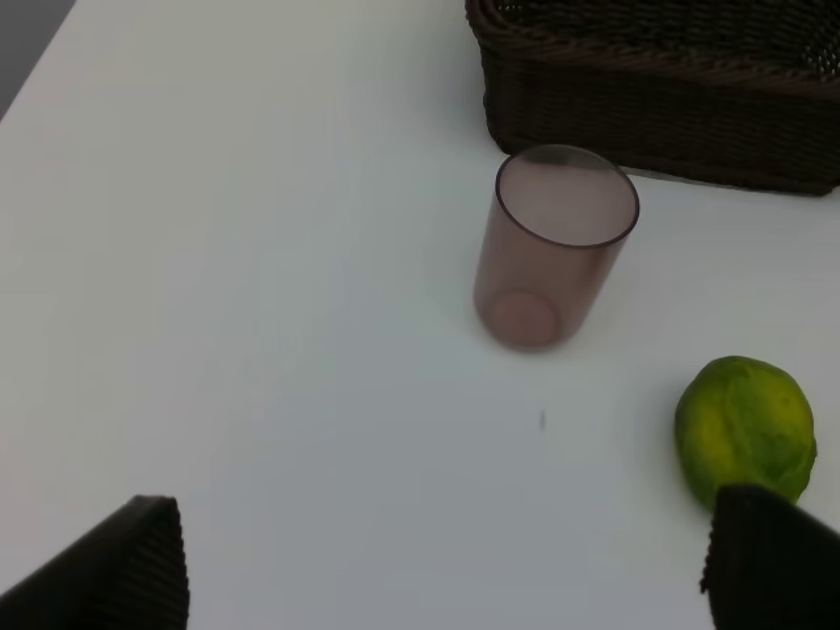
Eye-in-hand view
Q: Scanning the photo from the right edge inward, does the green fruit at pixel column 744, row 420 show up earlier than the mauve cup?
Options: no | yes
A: yes
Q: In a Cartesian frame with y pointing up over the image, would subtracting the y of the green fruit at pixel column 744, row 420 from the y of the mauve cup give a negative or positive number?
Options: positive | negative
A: positive
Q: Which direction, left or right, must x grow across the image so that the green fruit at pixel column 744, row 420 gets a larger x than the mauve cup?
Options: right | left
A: right
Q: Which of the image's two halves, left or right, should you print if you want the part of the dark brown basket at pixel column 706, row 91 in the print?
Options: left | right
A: right
